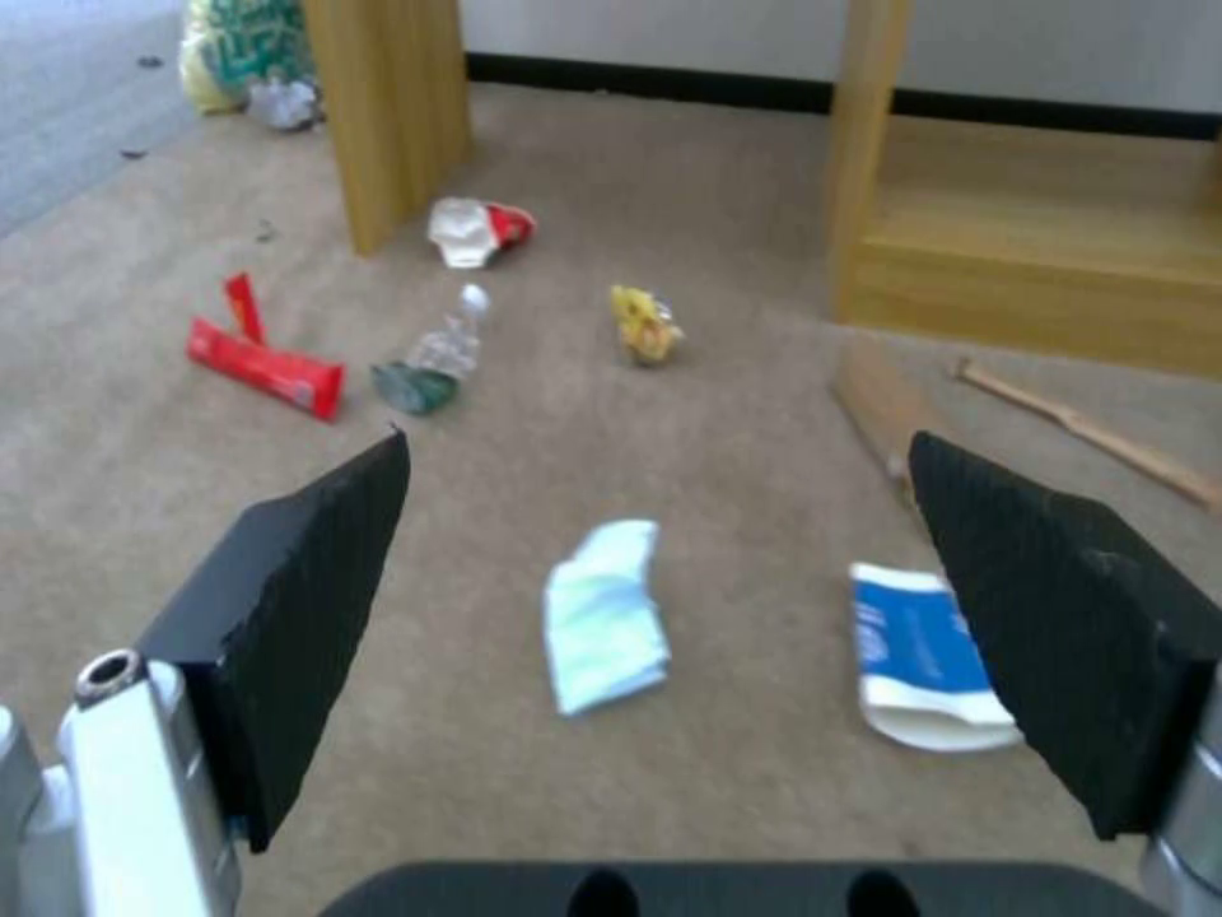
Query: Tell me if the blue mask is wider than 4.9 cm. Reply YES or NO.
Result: YES
